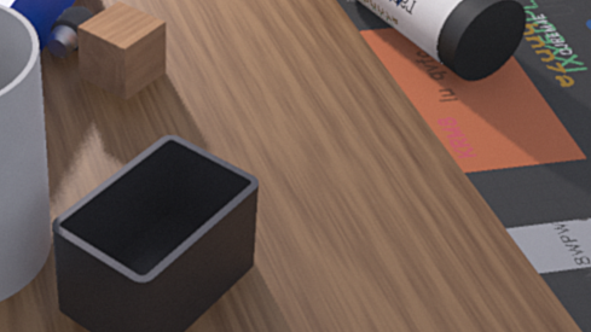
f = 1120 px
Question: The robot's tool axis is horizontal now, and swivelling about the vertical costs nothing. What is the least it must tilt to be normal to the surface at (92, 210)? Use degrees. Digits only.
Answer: 0

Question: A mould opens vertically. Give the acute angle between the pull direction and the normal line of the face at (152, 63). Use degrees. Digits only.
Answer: 90

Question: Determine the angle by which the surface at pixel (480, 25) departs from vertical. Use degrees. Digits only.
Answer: 0

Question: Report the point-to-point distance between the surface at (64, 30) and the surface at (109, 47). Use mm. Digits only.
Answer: 47

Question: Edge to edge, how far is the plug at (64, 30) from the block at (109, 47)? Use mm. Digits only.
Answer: 13

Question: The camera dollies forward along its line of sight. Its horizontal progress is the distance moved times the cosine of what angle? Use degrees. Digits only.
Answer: 40

